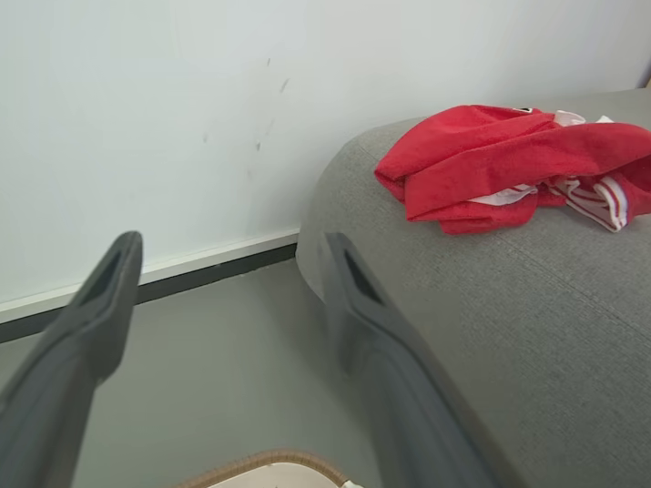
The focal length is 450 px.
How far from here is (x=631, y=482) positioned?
15.41 inches

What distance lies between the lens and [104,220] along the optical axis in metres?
0.558

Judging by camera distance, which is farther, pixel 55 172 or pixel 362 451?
pixel 362 451

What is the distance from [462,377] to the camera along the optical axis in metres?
0.481

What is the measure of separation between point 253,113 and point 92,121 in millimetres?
228

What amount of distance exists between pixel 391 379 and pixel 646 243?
45.3cm

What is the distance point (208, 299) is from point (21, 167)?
14.45 inches

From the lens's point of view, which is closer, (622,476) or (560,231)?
(622,476)

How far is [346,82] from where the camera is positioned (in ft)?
2.294

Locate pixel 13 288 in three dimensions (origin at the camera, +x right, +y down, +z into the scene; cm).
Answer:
(-41.6, 6.2, 52.2)

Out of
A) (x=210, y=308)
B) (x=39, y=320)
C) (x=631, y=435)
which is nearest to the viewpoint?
(x=631, y=435)

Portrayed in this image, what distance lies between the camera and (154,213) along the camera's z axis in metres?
0.605

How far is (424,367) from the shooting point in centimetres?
9.2

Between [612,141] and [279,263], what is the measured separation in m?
0.547

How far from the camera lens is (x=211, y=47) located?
0.522m

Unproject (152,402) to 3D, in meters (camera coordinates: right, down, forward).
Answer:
(-0.225, 0.213, 0.554)

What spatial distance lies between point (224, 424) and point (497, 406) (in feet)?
1.045

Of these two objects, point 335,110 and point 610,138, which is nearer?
point 610,138

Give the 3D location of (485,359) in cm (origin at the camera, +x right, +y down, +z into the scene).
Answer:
(15.1, 11.1, 46.3)

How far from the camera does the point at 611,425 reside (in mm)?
398

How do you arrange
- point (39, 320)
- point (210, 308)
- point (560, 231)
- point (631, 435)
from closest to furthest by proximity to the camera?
1. point (631, 435)
2. point (560, 231)
3. point (39, 320)
4. point (210, 308)

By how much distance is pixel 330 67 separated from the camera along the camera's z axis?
66.2 centimetres

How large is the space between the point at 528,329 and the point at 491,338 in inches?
1.36
